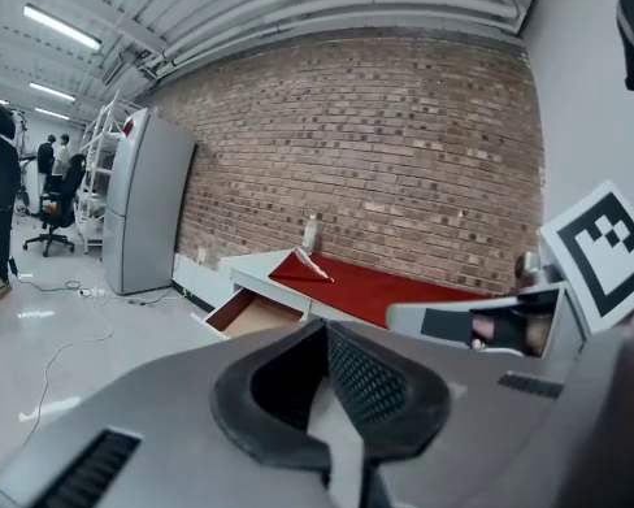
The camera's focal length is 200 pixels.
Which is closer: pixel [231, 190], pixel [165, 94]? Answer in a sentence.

It's pixel [231, 190].

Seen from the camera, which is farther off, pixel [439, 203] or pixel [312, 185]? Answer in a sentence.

It would be pixel [312, 185].

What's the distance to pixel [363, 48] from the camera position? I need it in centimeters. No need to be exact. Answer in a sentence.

The camera is 95 centimeters from pixel [363, 48].

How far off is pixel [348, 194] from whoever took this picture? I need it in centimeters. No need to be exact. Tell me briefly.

About 111 centimeters.

